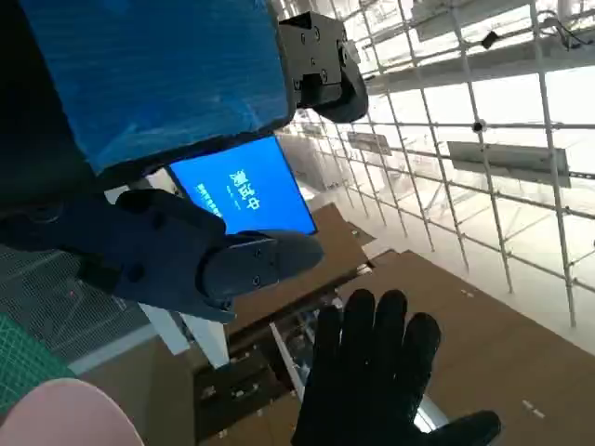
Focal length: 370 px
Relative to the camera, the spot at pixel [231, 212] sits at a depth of 120 centimeters.
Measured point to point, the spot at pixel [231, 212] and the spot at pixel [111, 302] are 62 centimeters apart.
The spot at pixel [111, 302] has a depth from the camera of 138 centimeters.
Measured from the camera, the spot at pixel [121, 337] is 141 centimeters away.
